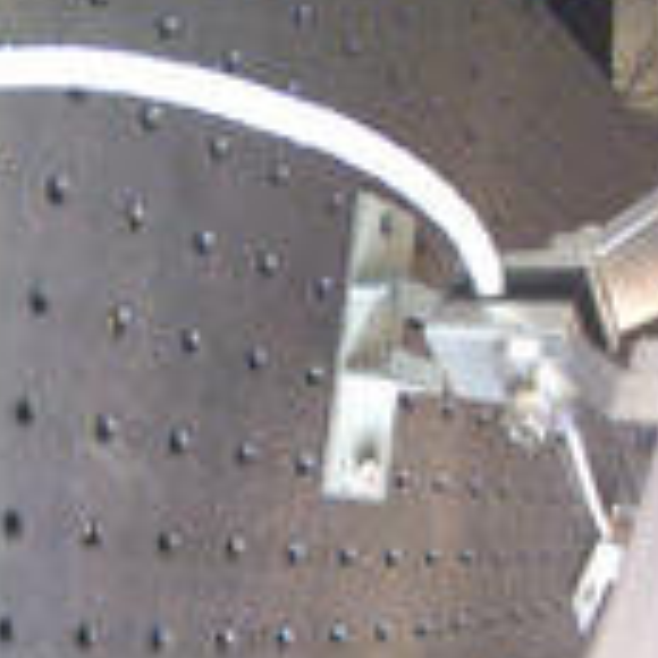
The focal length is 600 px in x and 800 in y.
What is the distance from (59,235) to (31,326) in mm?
21

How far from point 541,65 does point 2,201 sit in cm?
27.4

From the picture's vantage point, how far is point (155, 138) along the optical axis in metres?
0.179

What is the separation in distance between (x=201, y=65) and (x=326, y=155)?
5.3cm

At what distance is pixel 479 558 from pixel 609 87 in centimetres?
25.0

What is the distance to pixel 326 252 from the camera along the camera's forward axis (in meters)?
0.218

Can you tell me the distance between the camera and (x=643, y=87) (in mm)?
1455

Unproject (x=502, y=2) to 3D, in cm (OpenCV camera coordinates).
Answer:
(9.0, -12.7, 28.8)

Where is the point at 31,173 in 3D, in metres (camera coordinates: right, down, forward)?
(-0.084, -0.033, 0.156)

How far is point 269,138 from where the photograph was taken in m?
0.203

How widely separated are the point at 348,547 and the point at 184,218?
0.110 m

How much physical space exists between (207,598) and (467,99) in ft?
0.647

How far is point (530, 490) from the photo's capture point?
302mm

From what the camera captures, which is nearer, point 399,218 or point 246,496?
point 246,496

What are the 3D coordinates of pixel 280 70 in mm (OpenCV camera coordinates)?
(-17, -69, 207)

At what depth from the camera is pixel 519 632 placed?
29.5 centimetres

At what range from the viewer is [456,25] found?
26.5cm

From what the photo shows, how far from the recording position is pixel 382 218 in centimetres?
23.6

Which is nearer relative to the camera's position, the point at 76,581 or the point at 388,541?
the point at 76,581

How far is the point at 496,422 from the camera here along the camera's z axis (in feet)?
0.914

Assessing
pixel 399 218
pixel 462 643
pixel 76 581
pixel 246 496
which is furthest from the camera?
pixel 462 643

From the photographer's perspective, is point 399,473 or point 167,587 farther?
point 399,473

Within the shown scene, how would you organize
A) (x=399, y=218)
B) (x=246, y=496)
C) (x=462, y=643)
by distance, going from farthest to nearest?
(x=462, y=643)
(x=399, y=218)
(x=246, y=496)
